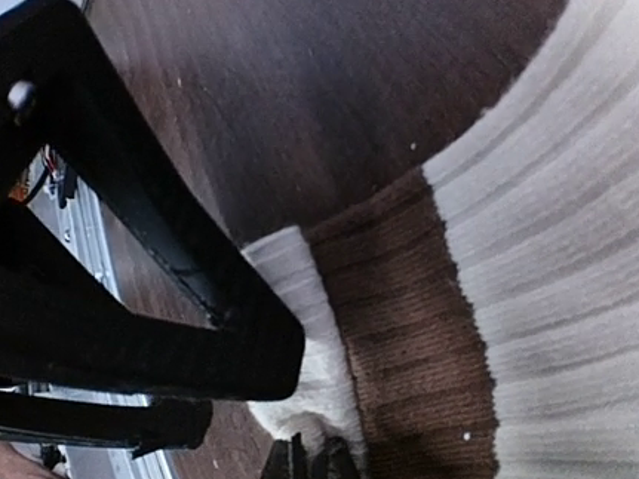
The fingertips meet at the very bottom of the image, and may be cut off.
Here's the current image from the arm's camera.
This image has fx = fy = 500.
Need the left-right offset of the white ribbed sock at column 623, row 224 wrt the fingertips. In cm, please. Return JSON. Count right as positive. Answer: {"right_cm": 3.8}
